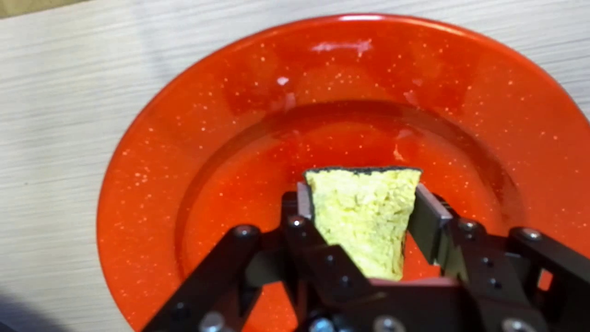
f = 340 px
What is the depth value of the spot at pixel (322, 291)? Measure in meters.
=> It's roughly 0.087m from the lens.
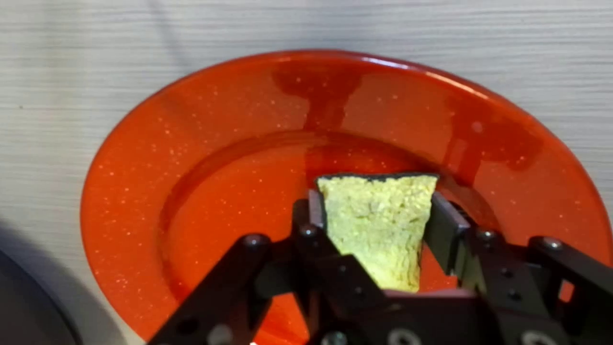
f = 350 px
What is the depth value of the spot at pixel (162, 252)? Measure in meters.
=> It's roughly 0.195m from the lens.
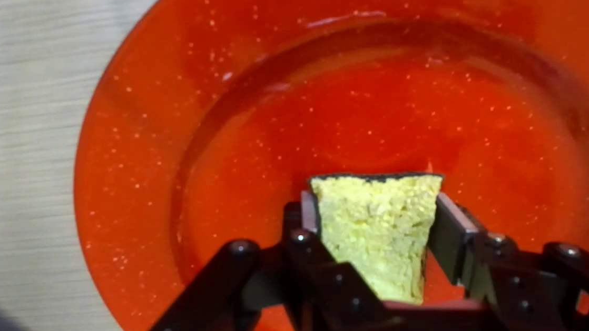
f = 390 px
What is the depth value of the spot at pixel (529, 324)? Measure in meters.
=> It's roughly 0.082m from the lens.
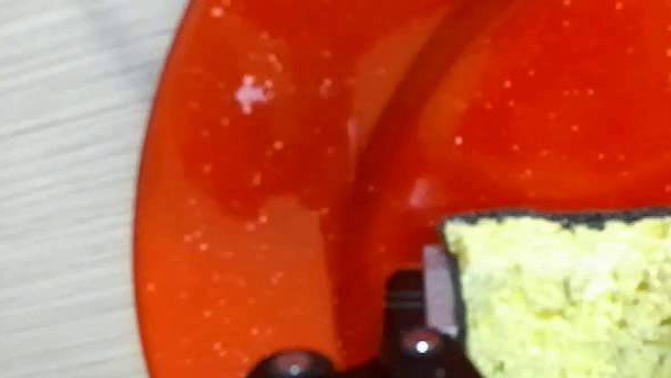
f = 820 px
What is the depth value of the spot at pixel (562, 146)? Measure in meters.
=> It's roughly 0.154m from the lens.
